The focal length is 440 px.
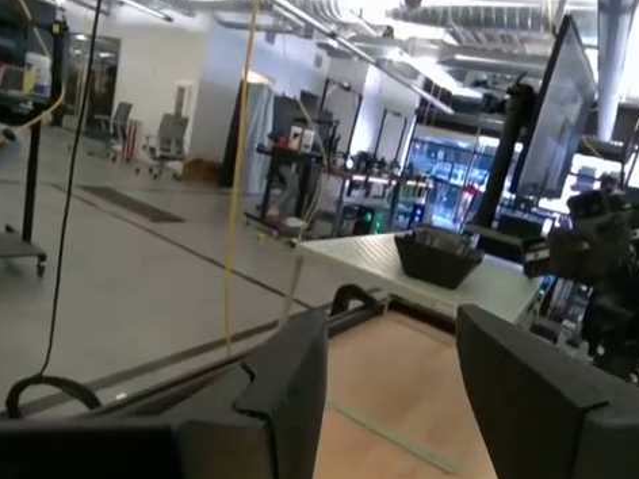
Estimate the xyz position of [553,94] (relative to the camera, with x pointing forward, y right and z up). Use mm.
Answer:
(1068, 590, 368)

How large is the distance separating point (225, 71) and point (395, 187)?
2659 millimetres

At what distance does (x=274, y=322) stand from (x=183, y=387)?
2.318 meters

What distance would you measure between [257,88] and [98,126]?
243.3cm

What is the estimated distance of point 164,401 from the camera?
1.303 feet

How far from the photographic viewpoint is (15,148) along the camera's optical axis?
2.762 metres

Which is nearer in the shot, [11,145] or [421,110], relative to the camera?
[11,145]

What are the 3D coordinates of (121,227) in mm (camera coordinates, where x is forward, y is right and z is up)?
(3892, -1706, 98)

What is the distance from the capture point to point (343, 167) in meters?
5.105

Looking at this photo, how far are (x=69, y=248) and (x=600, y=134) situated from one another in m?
4.986

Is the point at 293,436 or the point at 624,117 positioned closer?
the point at 293,436

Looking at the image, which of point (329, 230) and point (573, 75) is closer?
point (573, 75)

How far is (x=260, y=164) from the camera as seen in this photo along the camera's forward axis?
5.181 meters

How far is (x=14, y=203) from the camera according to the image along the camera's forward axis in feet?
10.416

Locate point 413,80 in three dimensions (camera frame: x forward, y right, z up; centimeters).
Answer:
(514.0, 112.1, 188.4)

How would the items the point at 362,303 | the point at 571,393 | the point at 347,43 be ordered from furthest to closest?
the point at 347,43
the point at 362,303
the point at 571,393

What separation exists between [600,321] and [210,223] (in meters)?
4.353

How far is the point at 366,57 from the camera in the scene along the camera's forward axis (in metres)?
5.105

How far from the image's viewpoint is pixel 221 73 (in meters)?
5.705

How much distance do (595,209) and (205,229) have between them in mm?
4179

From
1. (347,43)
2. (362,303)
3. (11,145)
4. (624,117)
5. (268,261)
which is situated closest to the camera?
(362,303)

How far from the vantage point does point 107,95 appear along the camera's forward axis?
592.9 centimetres

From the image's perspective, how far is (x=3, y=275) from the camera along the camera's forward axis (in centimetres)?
253.3
